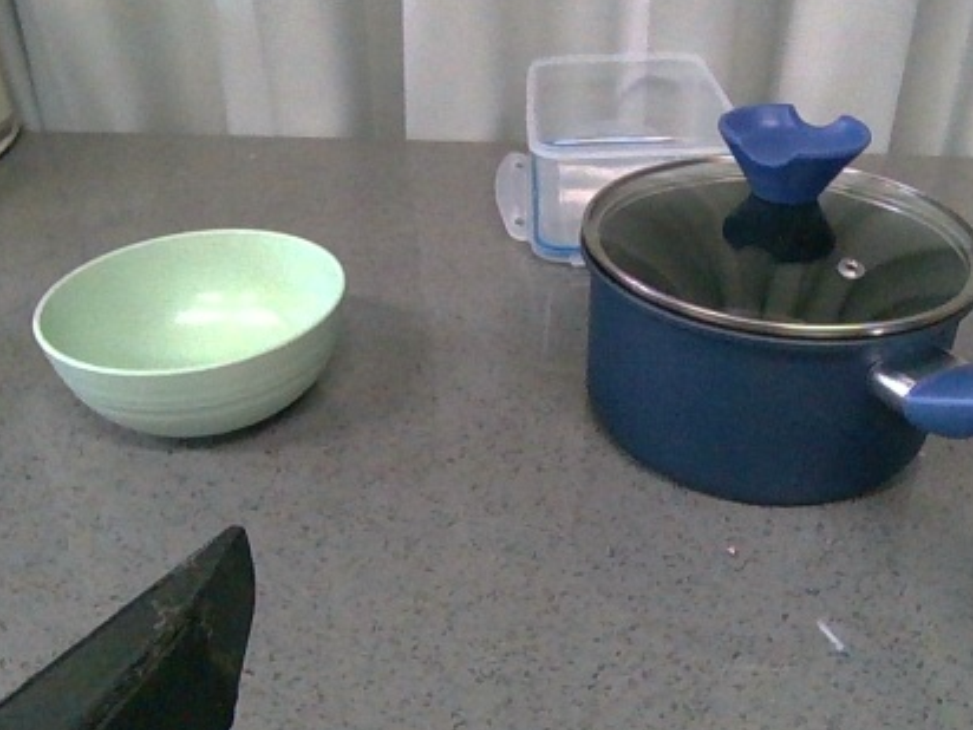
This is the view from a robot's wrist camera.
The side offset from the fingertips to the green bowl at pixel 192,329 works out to one hundred ninety-one millimetres left.
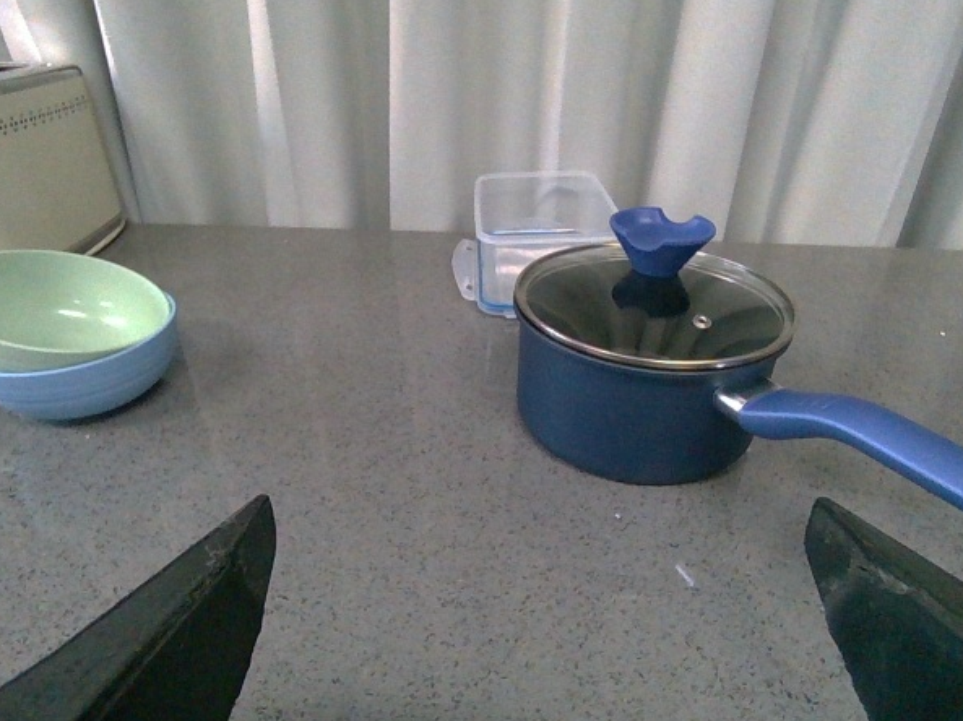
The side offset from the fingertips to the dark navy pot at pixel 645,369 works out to eighty-one millimetres right.
